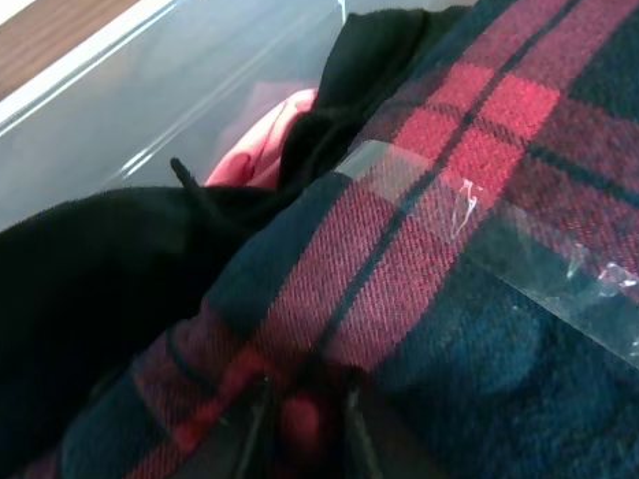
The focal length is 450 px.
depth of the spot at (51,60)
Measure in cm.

27.0 centimeters from the camera.

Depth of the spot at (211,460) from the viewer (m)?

The depth is 0.064 meters.

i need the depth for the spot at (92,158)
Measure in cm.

12.9 centimeters or so.

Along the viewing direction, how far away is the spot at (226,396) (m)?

Roughly 0.081 meters.

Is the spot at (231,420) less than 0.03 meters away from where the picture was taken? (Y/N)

N

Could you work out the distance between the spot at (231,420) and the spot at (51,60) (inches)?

That's roughly 11.4 inches.

